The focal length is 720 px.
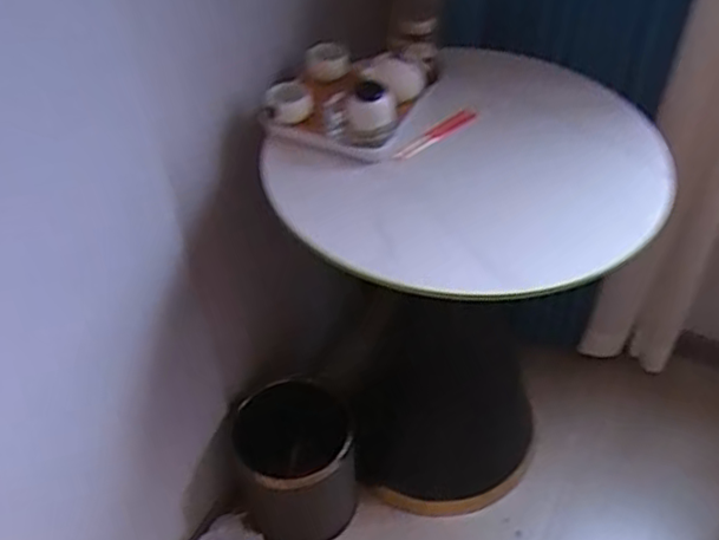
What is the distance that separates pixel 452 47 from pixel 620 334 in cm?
72.7

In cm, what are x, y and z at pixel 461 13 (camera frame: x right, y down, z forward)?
(15.1, -37.6, 108.2)

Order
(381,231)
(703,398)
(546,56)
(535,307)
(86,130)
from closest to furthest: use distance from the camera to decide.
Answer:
(86,130) → (381,231) → (546,56) → (535,307) → (703,398)

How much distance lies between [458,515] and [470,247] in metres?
0.628

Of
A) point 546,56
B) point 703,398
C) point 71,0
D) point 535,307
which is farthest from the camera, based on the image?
point 703,398

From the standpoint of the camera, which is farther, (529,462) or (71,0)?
(529,462)

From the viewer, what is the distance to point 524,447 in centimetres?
143.4

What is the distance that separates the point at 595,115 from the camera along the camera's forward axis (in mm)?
1043

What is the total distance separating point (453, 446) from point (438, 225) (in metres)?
0.597

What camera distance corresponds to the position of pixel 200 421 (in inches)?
51.06

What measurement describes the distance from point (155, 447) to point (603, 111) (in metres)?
0.921

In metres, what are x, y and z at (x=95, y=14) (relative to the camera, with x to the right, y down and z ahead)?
(-0.164, -0.158, 0.470)

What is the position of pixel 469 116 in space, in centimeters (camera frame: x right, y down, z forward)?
(16.1, -22.3, 105.9)

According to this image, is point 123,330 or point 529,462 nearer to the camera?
point 123,330

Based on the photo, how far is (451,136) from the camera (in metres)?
1.062

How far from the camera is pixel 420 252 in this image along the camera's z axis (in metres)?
1.035

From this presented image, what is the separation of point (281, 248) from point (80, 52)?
0.623m

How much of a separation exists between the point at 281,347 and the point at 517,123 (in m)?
0.582

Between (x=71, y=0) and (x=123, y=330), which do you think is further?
(x=123, y=330)

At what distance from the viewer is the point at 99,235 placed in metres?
0.875

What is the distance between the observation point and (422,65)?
3.427 feet

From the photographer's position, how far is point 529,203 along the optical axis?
3.415ft

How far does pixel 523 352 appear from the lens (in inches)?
56.62
